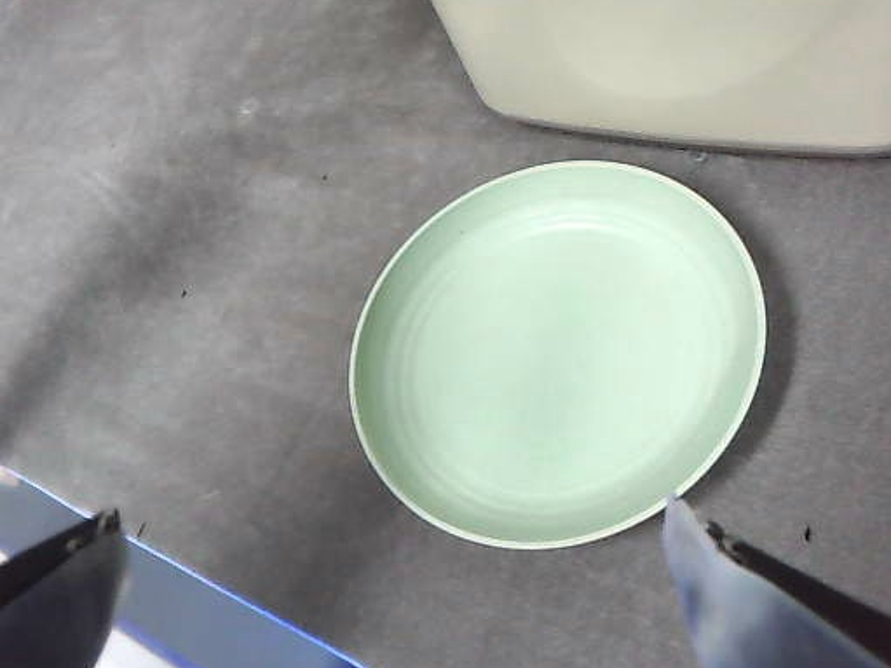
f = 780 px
<question>Is nudging the toaster to the left in the camera frame the way to close the gap between it and the gripper?</question>
<answer>Yes</answer>
<question>Would pushing the toaster toward the gripper mean moving it rightward in the camera's view?</question>
<answer>No</answer>
